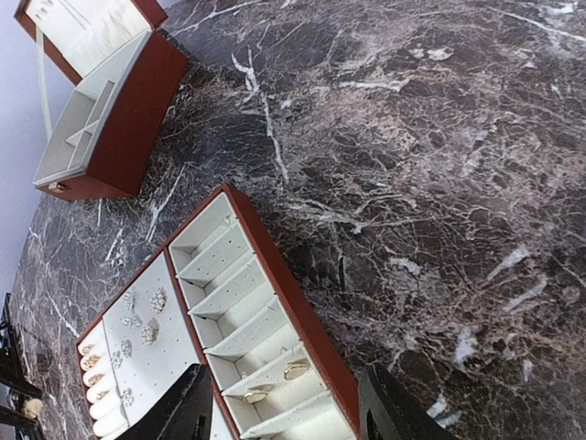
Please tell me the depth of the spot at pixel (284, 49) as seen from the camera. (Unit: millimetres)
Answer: 234 millimetres
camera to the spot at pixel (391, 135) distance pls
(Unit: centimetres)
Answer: 16.1 centimetres
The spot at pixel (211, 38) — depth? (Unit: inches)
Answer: 12.3 inches
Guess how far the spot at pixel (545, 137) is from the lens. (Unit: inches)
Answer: 4.5 inches
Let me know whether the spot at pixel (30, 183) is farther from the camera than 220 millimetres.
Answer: yes
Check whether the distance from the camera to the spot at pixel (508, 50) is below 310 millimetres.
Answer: yes
